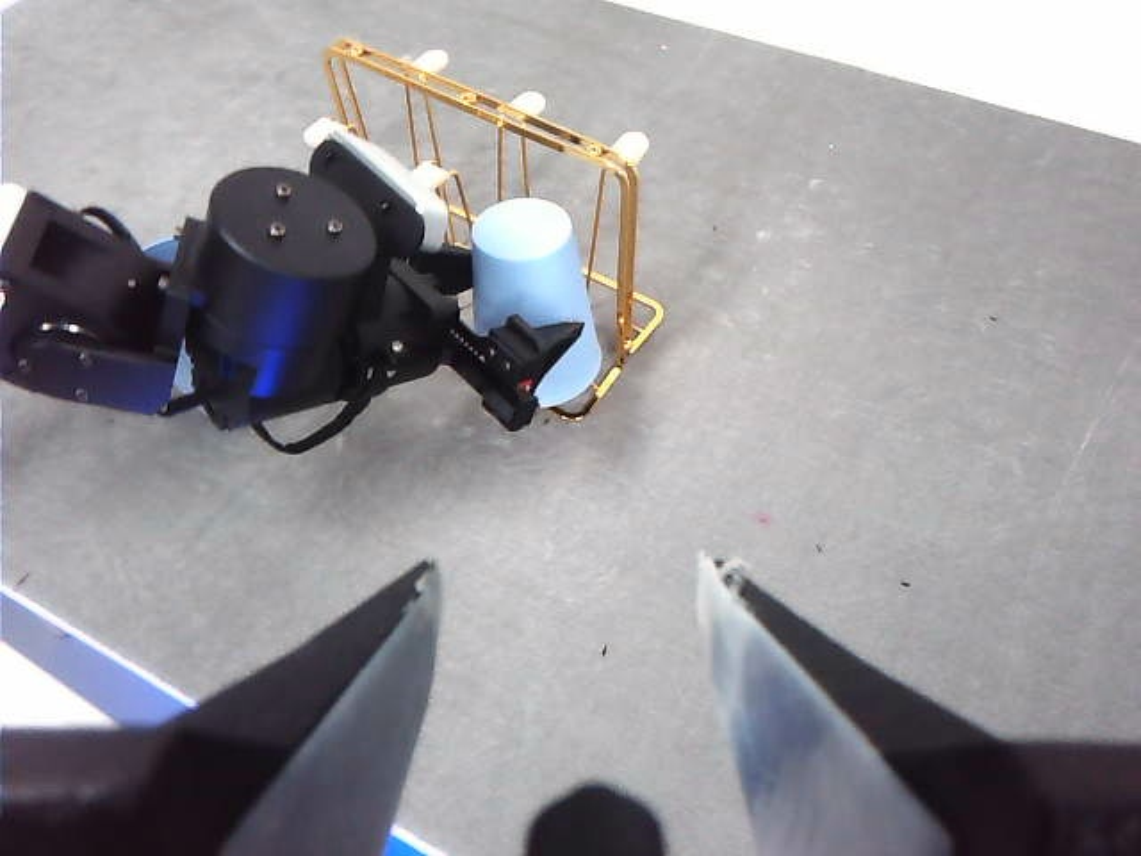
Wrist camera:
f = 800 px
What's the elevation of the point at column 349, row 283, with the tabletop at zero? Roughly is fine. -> It's 21 centimetres up.
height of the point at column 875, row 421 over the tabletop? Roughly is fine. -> Its height is 0 centimetres.
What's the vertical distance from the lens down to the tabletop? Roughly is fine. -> It's 45 centimetres up.
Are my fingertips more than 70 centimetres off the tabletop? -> No.
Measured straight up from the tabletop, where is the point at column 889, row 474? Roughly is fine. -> It's 0 centimetres up.
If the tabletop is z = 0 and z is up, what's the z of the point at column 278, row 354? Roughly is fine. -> It's 19 centimetres up.
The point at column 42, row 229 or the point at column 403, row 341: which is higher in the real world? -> The point at column 42, row 229 is higher.
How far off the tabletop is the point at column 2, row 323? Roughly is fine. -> It's 23 centimetres up.
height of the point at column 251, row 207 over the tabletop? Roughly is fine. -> Its height is 24 centimetres.
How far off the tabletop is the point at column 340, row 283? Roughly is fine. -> It's 21 centimetres up.
